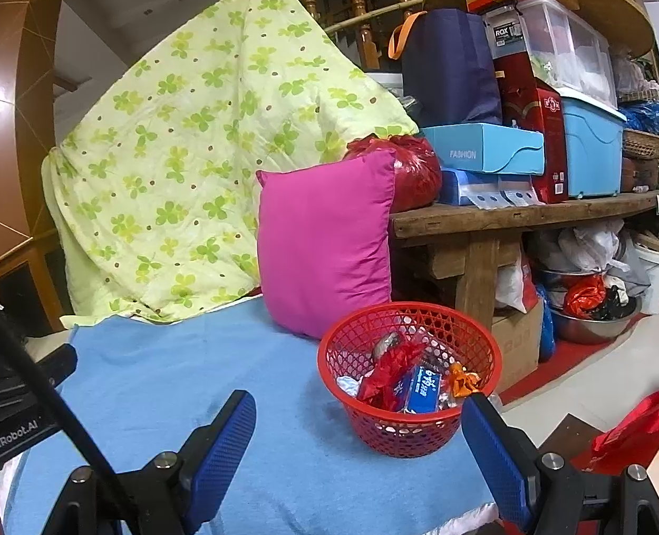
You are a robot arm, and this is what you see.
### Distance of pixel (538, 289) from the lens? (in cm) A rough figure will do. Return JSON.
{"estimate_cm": 103}

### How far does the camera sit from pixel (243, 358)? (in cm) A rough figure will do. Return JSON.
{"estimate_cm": 69}

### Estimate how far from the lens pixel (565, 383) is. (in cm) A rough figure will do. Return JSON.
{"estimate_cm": 94}

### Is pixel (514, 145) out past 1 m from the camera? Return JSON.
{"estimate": false}

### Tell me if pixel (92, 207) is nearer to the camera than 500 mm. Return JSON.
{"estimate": false}

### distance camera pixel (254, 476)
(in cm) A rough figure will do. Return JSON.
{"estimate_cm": 38}

